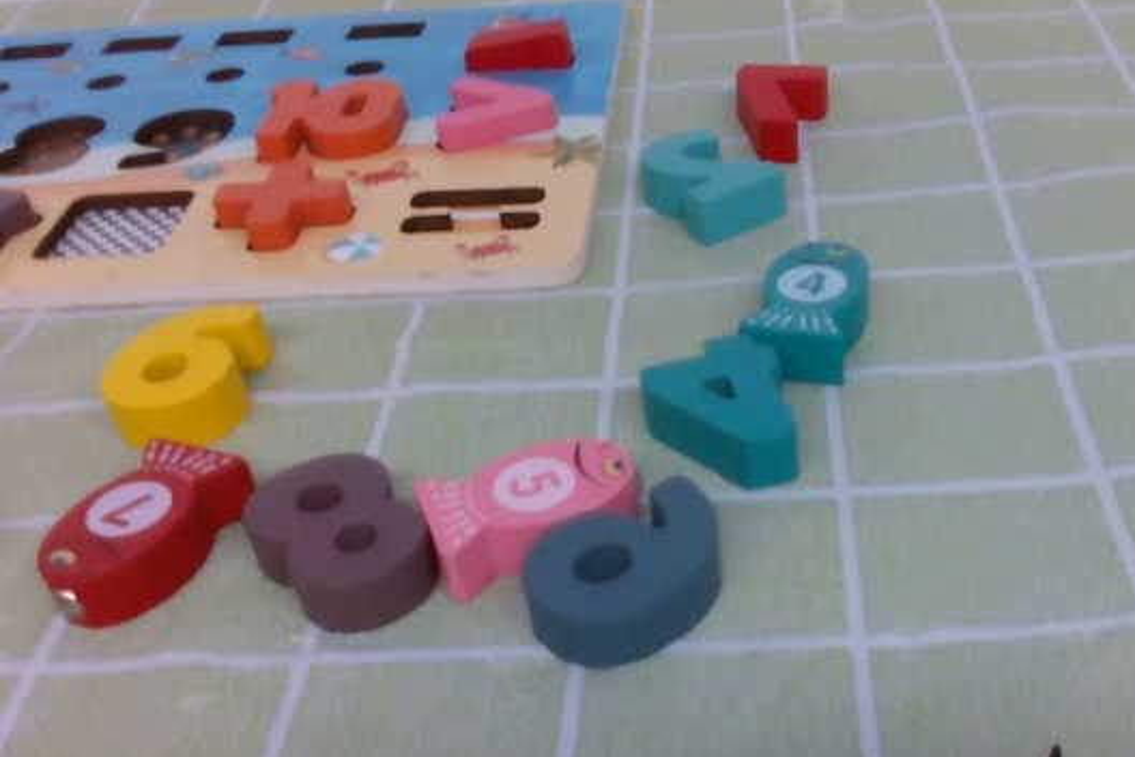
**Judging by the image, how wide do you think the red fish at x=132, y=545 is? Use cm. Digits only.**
2.4

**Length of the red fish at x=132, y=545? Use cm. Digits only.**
4.1

